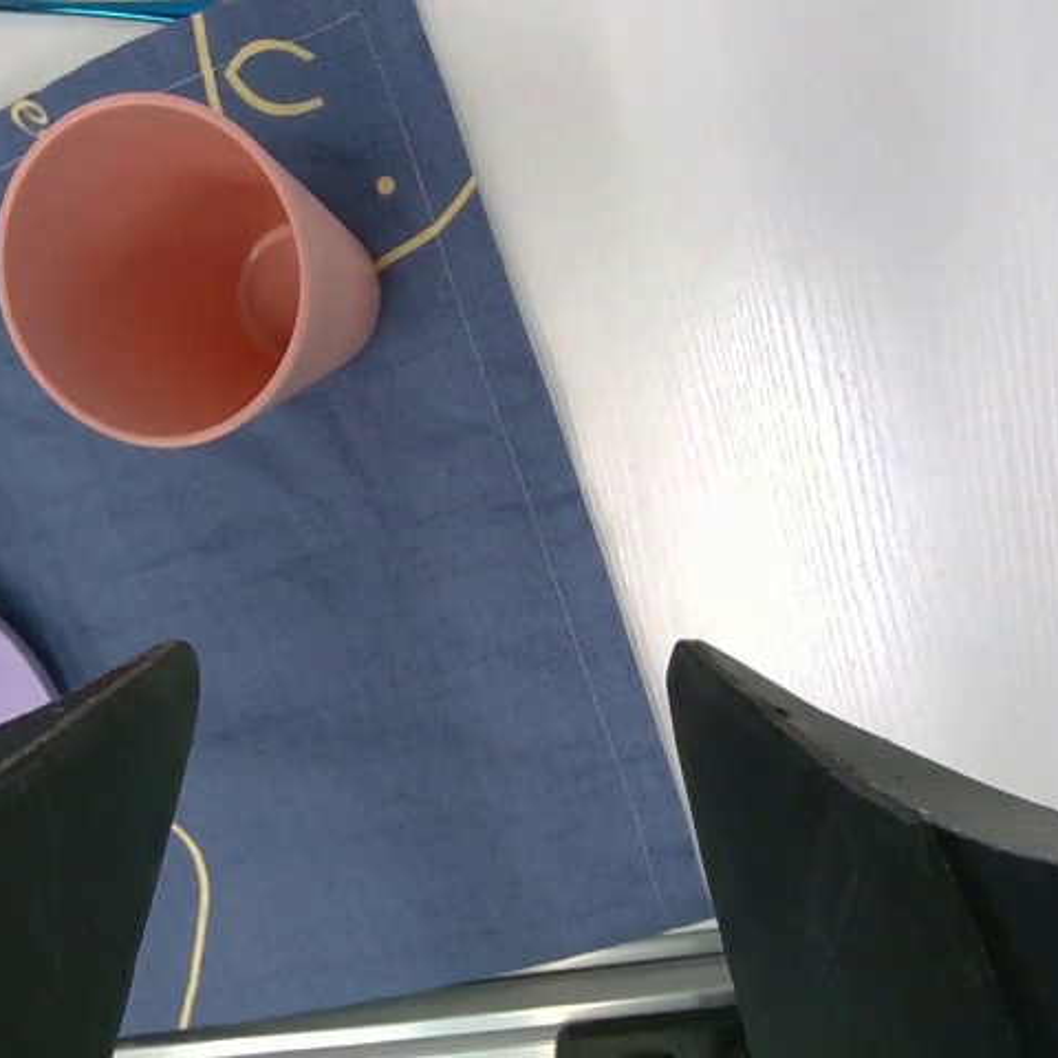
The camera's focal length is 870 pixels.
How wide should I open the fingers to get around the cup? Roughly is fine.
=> 4 inches
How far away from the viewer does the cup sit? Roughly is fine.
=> 12 inches
